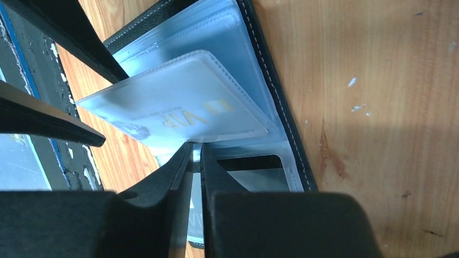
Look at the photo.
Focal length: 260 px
The horizontal offset in the image from the tool tip to the white VIP card is 0.4 centimetres left.
